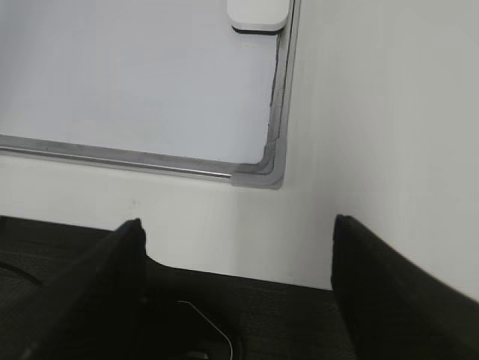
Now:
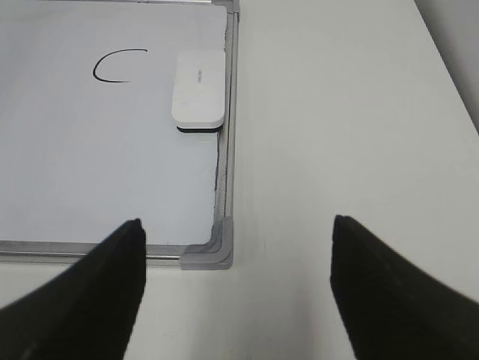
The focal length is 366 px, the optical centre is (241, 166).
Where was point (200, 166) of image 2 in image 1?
[255, 77]
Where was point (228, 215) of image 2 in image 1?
[282, 136]
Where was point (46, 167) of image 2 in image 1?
[98, 67]
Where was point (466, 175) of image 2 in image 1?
out of view
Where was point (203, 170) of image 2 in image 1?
[258, 81]
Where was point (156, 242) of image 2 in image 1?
[208, 158]
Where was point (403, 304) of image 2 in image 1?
on the gripper
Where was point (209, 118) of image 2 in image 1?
[269, 20]
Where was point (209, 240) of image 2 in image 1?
[260, 160]
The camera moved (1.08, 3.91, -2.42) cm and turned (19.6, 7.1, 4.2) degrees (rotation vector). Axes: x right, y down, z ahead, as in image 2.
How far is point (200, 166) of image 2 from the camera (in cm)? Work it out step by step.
Match in image 1: (255, 77)
Lens distortion: small
Corrected for the turn = (255, 77) rotated by (-19.6, -7.1, -4.2) degrees = (207, 205)
Shift in y = 205 − 166 = 39 px
Pixels from centre = 205 − 166 = 39 px
Depth = (focal length × move down − pixels from centre × move ahead) / shift = (366 × 3.91 − 39 × (-2.42)) / 39 = (1431.06 − (-94.38)) / 39 = 1525.44 / 39 = 39.1 cm
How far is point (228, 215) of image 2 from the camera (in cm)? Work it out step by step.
Match in image 1: (282, 136)
Lens distortion: small
Corrected for the turn = (282, 136) rotated by (-19.6, -7.1, -4.2) degrees = (239, 262)
Shift in y = 262 − 215 = 47 px
Pixels from centre = 262 − 166 = 96 px
Depth = (focal length × move down − pixels from centre × move ahead) / shift = (366 × 3.91 − 96 × (-2.42)) / 47 = (1431.06 − (-232.32)) / 47 = 1663.38 / 47 = 35.4 cm
